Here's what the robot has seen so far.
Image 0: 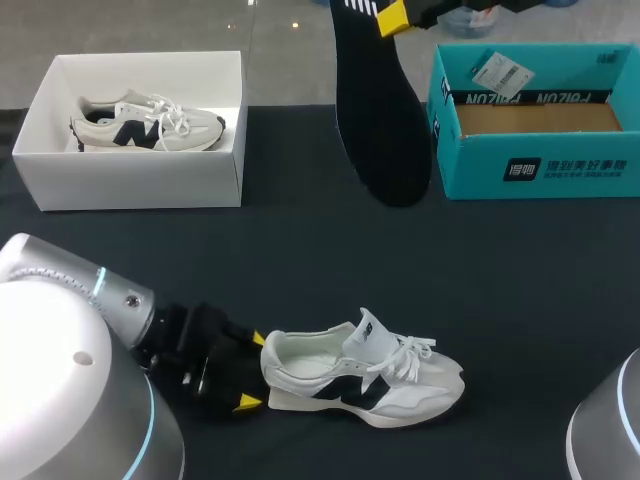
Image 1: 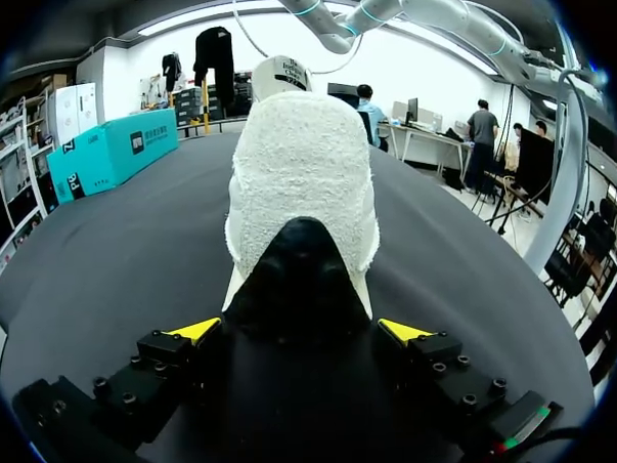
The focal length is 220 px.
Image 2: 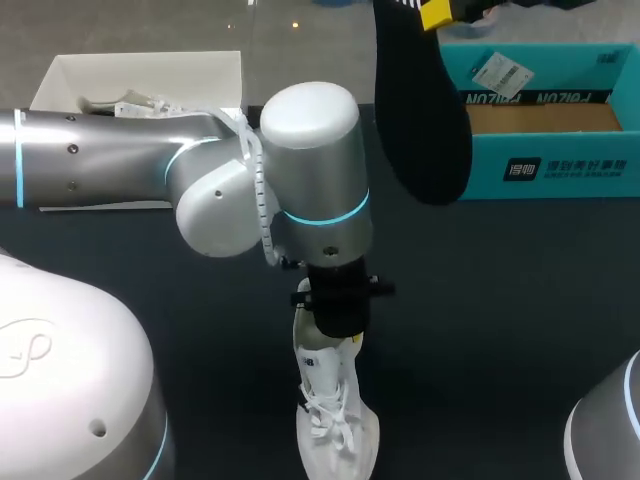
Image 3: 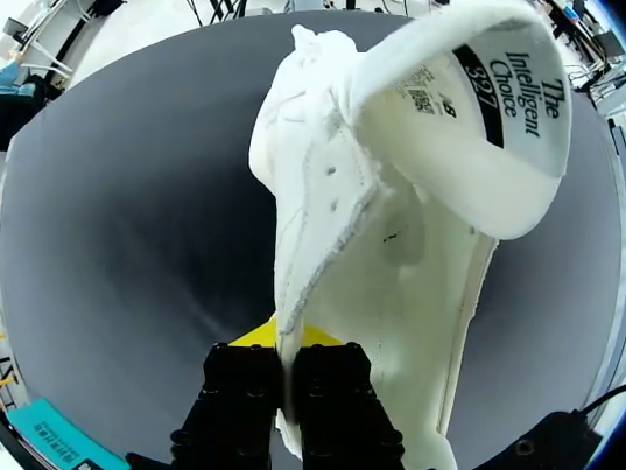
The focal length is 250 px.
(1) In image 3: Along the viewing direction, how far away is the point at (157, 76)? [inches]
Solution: 8.3in
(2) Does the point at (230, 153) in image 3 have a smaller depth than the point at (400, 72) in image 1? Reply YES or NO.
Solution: YES
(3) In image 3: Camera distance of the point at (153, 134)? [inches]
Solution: 8.1in
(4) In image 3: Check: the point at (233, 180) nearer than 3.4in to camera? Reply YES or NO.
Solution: NO
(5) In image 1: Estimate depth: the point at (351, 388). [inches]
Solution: 3.5in
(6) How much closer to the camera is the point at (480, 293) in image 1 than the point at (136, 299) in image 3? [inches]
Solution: 2.2in
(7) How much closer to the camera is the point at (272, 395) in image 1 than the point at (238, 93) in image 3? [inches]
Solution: 4.7in
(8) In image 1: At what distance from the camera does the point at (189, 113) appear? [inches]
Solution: 87.3in
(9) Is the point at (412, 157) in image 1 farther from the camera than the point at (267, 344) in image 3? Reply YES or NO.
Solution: YES
